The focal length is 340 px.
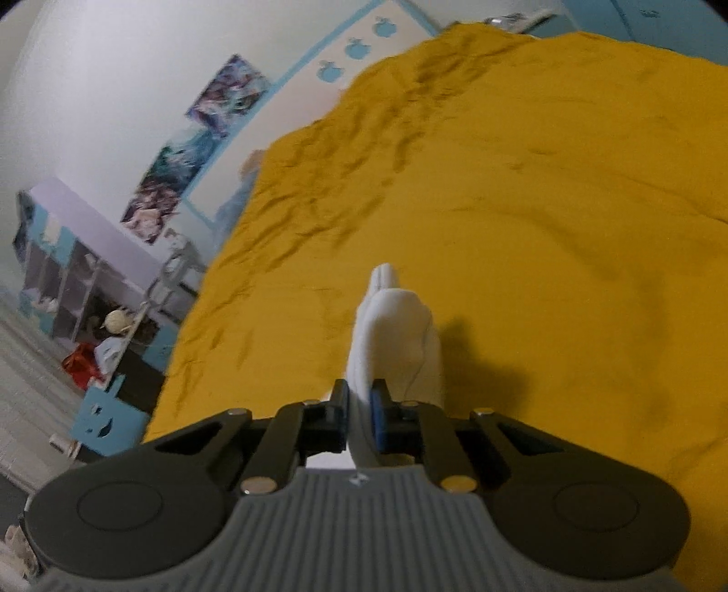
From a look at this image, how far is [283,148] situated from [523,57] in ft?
3.044

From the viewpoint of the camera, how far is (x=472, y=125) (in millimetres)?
520

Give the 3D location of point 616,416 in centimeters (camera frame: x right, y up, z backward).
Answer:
(14.3, -6.0, -14.3)

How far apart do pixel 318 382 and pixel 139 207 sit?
201.6 centimetres

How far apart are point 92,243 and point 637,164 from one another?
2391mm

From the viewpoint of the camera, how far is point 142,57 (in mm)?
1155

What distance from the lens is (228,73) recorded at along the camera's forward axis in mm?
1302

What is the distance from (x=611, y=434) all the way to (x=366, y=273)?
0.372 metres

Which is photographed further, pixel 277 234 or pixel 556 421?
pixel 277 234

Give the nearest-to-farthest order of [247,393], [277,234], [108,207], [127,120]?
[247,393] → [277,234] → [127,120] → [108,207]

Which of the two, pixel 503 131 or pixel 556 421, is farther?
pixel 503 131

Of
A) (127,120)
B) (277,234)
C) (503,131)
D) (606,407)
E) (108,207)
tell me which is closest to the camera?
(606,407)

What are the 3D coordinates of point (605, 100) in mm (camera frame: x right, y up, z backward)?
(308, 261, -283)

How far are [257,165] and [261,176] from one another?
33.6 cm

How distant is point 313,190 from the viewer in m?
1.086

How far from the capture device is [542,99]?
0.399 metres

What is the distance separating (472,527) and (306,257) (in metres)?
0.716

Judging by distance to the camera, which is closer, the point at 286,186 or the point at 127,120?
the point at 286,186

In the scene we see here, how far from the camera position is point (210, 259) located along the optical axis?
6.374 ft

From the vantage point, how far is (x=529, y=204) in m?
0.292

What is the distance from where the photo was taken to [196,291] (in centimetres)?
183.7

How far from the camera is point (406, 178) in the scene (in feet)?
1.876

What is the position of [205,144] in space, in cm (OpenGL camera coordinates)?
(-83.0, 88.2, -154.2)
